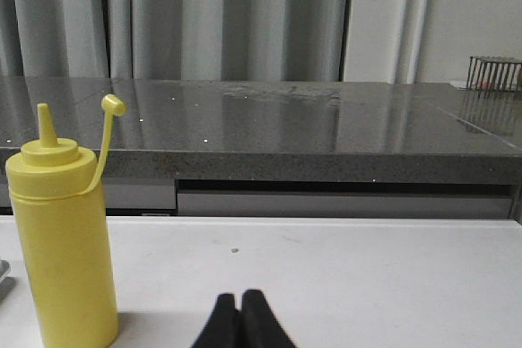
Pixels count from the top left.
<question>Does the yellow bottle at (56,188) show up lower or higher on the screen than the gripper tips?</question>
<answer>In the photo, the yellow bottle at (56,188) appears higher than the gripper tips.</answer>
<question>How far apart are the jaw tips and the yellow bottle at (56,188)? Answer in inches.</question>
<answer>The fingertips are 9.0 inches from the yellow bottle at (56,188).</answer>
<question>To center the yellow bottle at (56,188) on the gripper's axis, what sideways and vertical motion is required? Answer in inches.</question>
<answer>To line the gripper up with the yellow bottle at (56,188) in its own frame, it should move 5.1 inches to the left and 1.0 inches down.</answer>
